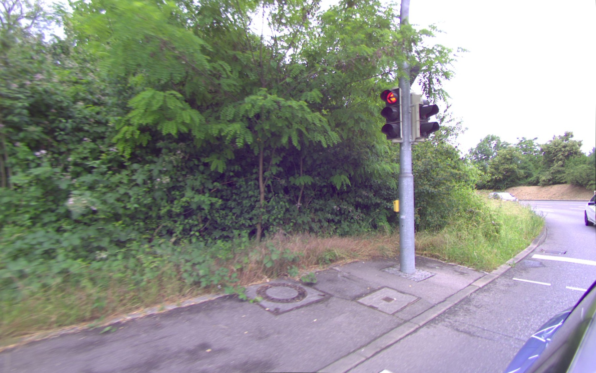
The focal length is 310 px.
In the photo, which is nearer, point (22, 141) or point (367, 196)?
point (22, 141)

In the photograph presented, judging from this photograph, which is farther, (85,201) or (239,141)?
(239,141)

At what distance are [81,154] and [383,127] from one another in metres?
4.80

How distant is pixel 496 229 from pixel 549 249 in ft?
4.02

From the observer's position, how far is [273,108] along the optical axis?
4873mm

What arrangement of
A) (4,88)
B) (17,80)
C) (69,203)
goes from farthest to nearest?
1. (17,80)
2. (4,88)
3. (69,203)

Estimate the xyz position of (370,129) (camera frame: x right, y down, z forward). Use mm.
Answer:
(1526, -1019, 6116)

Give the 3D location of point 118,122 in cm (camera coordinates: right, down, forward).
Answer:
(-271, -90, 475)

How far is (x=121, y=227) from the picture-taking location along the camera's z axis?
14.6 ft

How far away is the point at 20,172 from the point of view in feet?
12.9

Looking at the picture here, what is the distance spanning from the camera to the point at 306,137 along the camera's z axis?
6233 mm

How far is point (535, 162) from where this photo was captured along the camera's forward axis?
166ft

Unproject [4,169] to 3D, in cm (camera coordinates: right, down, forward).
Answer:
(-403, -18, 429)

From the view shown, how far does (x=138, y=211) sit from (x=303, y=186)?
3.31 metres

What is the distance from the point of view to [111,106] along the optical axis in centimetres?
484

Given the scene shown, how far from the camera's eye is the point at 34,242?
12.4 ft

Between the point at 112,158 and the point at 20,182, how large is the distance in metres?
1.21

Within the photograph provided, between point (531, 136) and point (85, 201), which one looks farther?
point (531, 136)

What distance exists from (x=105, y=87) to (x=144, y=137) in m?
1.21

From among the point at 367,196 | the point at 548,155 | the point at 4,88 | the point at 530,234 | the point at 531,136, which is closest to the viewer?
the point at 4,88

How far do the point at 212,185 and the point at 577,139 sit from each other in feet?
182

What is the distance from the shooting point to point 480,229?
278 inches

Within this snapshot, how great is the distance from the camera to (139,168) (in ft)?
15.7
